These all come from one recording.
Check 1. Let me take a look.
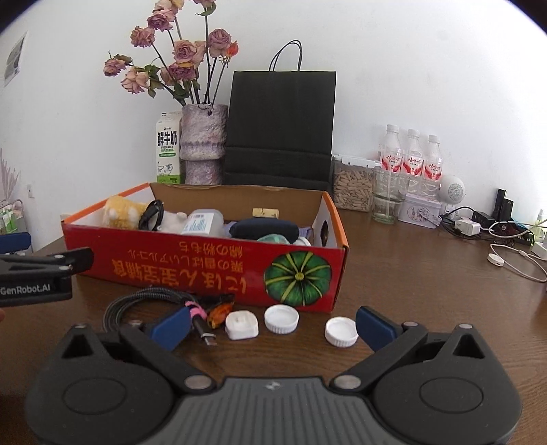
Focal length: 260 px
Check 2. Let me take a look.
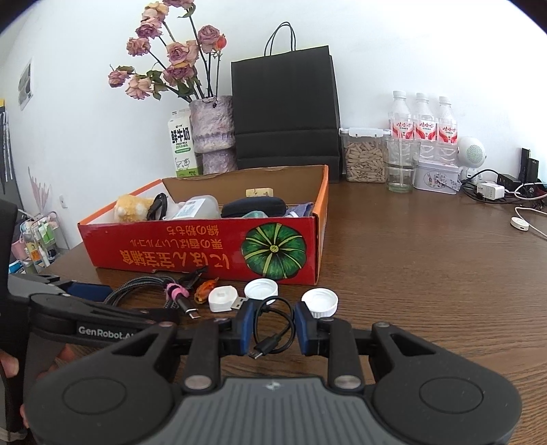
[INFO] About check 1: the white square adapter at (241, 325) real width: 3 centimeters
